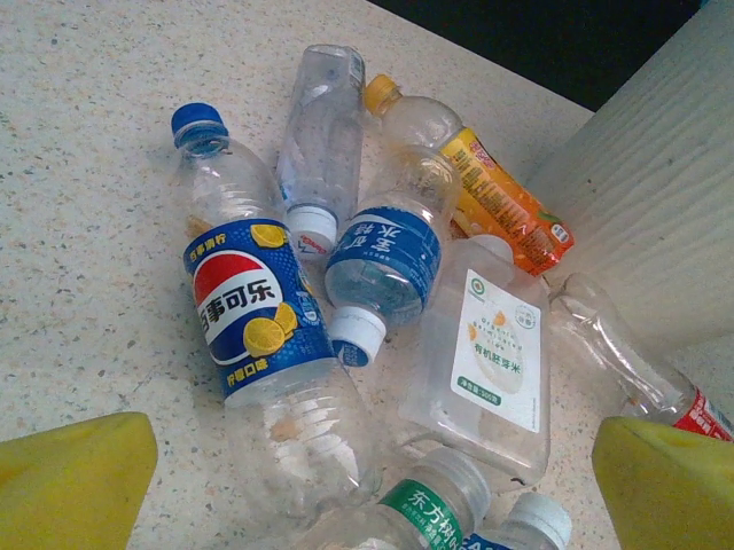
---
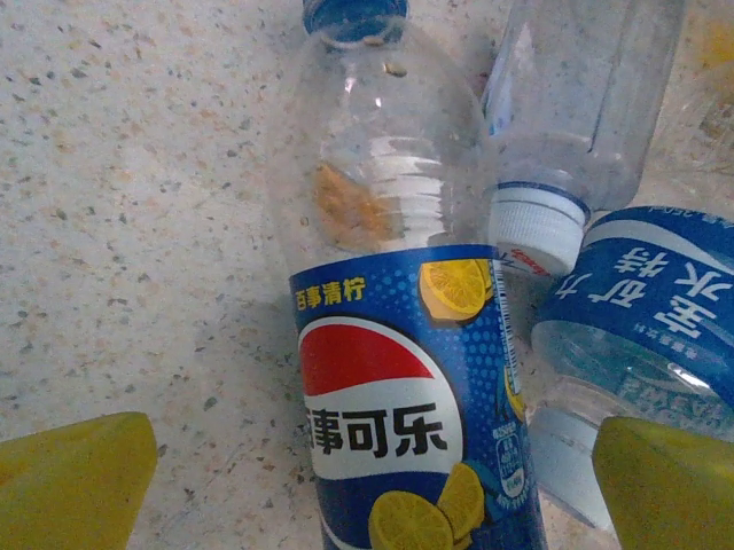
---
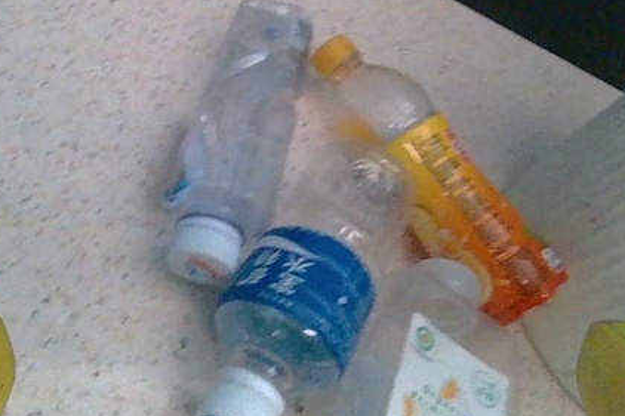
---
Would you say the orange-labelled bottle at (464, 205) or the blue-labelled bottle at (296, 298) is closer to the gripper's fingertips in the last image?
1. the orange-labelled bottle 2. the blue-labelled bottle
2

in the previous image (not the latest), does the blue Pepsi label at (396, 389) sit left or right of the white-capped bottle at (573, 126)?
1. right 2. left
2

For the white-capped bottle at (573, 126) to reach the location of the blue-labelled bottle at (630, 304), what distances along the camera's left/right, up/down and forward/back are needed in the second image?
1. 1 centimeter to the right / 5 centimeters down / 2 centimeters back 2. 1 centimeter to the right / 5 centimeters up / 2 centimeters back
1

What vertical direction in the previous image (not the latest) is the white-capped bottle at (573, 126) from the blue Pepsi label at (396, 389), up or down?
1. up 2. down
1

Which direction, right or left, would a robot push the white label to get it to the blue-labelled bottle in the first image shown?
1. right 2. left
2

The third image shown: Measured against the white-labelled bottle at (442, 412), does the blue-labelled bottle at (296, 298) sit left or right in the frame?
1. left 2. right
1

